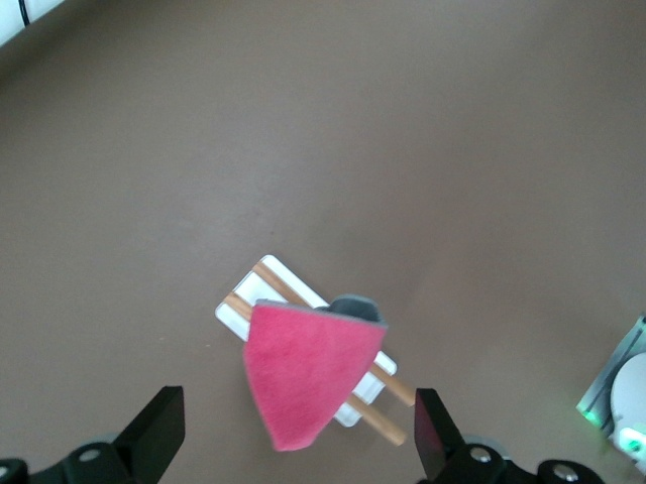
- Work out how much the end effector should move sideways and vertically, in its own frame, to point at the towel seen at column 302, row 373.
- 1.1 centimeters left / 6.5 centimeters down
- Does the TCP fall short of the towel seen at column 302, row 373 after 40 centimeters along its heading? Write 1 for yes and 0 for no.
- 0
